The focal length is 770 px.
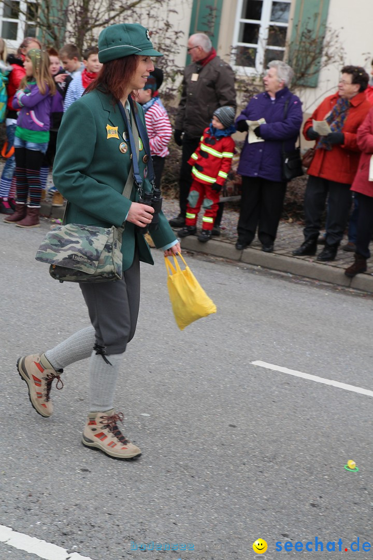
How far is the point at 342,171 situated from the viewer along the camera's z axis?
833cm

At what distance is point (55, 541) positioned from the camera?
302 centimetres

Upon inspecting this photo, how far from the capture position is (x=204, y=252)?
357 inches

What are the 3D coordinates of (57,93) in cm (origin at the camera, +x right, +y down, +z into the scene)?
(-153, -222, 913)

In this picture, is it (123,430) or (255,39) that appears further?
(255,39)

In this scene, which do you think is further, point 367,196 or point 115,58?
point 367,196

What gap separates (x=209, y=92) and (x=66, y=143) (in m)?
5.88

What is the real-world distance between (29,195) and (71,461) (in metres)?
5.75

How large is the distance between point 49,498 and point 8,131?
6871 mm

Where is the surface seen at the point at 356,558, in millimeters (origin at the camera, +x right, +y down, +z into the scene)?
(706, 1156, 3201)

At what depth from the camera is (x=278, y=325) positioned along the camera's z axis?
6.44 m

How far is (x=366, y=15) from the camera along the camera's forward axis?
13.0m

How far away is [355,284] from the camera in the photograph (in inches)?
323

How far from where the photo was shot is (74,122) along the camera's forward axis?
3.42 m

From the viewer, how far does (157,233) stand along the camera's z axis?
396 centimetres

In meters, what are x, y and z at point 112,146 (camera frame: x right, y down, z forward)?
(-0.34, -0.61, 3.51)

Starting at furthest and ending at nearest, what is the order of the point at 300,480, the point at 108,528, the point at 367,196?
the point at 367,196 > the point at 300,480 > the point at 108,528

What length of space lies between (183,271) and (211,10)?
11501 mm

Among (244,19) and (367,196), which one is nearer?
(367,196)

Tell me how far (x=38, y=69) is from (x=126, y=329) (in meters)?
5.62

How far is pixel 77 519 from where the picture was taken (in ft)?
10.4

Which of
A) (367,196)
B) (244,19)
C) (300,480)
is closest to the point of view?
(300,480)

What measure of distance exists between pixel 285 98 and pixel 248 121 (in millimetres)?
474
